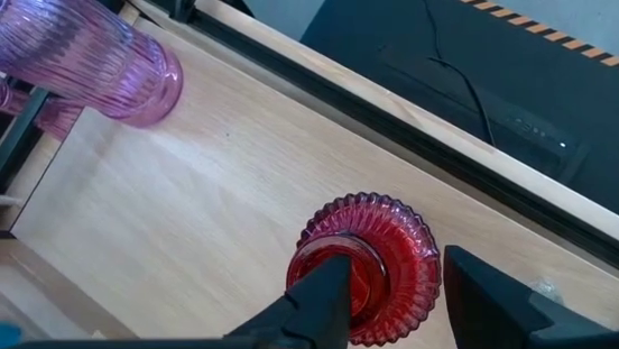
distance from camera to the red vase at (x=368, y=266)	102 mm
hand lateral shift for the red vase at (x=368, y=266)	left: 9 mm
